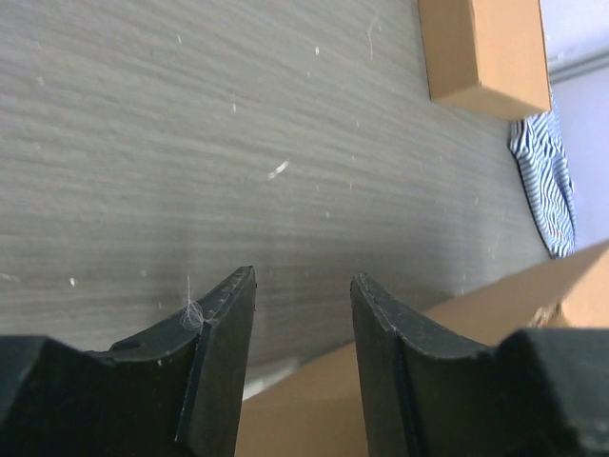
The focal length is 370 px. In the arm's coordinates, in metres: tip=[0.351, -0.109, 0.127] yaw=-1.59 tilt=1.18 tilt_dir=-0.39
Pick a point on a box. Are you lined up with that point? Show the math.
Box: at (482, 45)
Spot straight below the gripper: (181, 277)
Gap right in the picture: about 0.309 m
Gap up in the picture: about 0.270 m
Picture right, in the arm's axes = (cos(yaw), sin(yaw)) = (cos(-1.59), sin(-1.59)) = (-0.019, -1.000)
Picture up, in the arm's axes = (-sin(yaw), cos(yaw)) = (1.000, -0.019)
Move = gap right * picture right + gap up * picture up = 0.309 * (-0.019, -1.000) + 0.270 * (1.000, -0.019) = (0.264, -0.314) m
New position = tip + move = (0.351, -0.109) + (0.264, -0.314) = (0.615, -0.423) m
Distance to move = sqrt(0.264^2 + (-0.314)^2) = 0.410 m
Lined up (within 0.02 m)? 0.410 >= 0.02, so no
